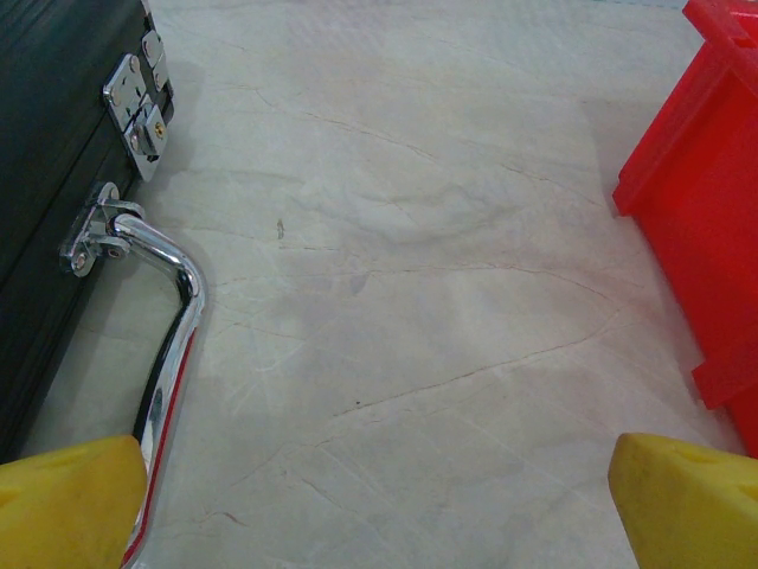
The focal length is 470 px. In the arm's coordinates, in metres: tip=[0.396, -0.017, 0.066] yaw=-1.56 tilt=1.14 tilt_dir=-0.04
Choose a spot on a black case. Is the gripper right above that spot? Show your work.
Black case: pixel (47, 155)
Where the gripper would land: (358, 519)
Error right in the image ≈ -0.089 m
Error up in the image ≈ 0.075 m
Image right, in the arm's axes = (cos(yaw), sin(yaw)) = (cos(-1.56), sin(-1.56)) = (0.011, -1.000)
Image up, in the arm's axes = (-sin(yaw), cos(yaw)) = (1.000, 0.011)
Move = error right · image right + error up · image up = -0.089 · (0.011, -1.000) + 0.075 · (1.000, 0.011) = (0.074, 0.090) m
Goal = tip + move = (0.396, -0.017) + (0.074, 0.090) = (0.470, 0.073) m
Length of the move = √(0.074² + 0.090²) = 0.117 m
Lined up (within 0.02 m)? 0.117 ≥ 0.02, so no
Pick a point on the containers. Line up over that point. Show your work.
Containers: pixel (699, 213)
Where the gripper would land: (358, 519)
Error right in the image ≈ 0.123 m
Error up in the image ≈ 0.097 m
Image right, in the arm's axes = (cos(yaw), sin(yaw)) = (cos(-1.56), sin(-1.56)) = (0.011, -1.000)
Image up, in the arm's axes = (-sin(yaw), cos(yaw)) = (1.000, 0.011)
Move = error right · image right + error up · image up = 0.123 · (0.011, -1.000) + 0.097 · (1.000, 0.011) = (0.098, -0.122) m
Goal = tip + move = (0.396, -0.017) + (0.098, -0.122) = (0.494, -0.139) m
Length of the move = √(0.098² + (-0.122)²) = 0.156 m
Lined up before the move (within 0.02 m)? 0.156 ≥ 0.02, so no
